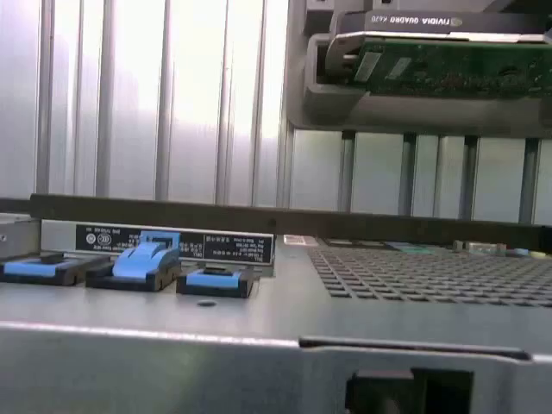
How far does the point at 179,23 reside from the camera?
0.218 metres

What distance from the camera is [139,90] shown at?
0.218 meters

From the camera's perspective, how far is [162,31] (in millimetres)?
218

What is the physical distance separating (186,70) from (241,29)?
1.73 inches

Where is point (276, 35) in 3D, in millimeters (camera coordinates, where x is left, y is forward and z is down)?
(-1, 218, -113)

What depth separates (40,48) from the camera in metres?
0.215

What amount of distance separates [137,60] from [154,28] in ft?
0.079

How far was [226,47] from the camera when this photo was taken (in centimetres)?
21.8

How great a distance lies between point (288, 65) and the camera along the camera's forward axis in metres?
0.217

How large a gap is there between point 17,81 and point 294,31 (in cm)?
18.0

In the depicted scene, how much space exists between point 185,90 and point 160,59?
0.085 ft

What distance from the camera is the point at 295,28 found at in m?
0.217

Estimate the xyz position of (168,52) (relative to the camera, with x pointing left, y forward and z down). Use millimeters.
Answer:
(69, 218, -103)

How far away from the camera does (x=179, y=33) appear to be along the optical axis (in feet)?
0.715

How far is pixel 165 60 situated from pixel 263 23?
68mm

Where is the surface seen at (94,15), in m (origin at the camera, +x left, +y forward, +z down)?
(0.116, 0.216, -0.126)

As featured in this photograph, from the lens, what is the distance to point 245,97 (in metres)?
0.219
